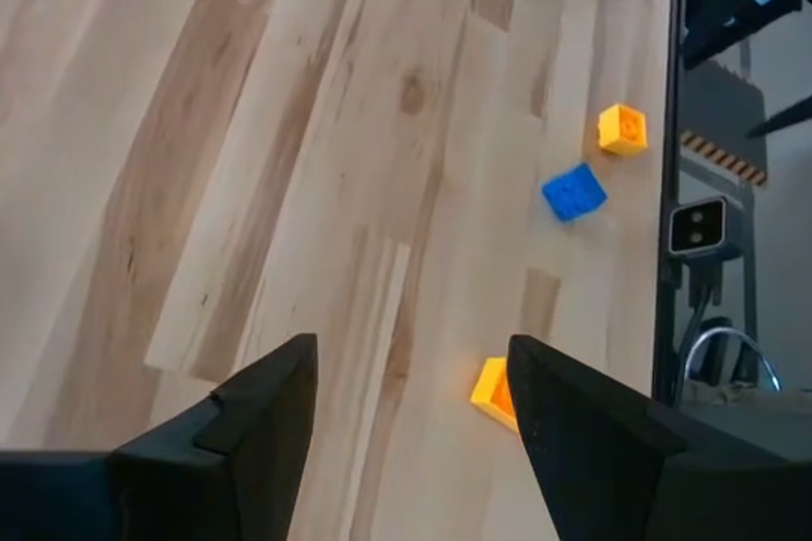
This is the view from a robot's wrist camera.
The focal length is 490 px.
With this view, which vertical direction should the gripper go to line up with the orange-yellow block at pixel column 493, row 394?
[A] down
[B] up
Answer: [A]
Which sideways direction is toward the orange-yellow block at pixel column 493, row 394 for the gripper, left or right?
[A] right
[B] left
Answer: [A]
Compared to the blue block at pixel column 573, row 191, which way vertically is the orange-yellow block at pixel column 493, row 394 in the image, down or up?
[A] up
[B] down
Answer: [B]
are the fingers sitting to the left of the blue block at pixel column 573, row 191?
[A] Yes
[B] No
Answer: [A]
Will the fingertips go beyond the blue block at pixel column 573, row 191 if the gripper is pushed forward 100 mm?
[A] No
[B] Yes
Answer: [A]
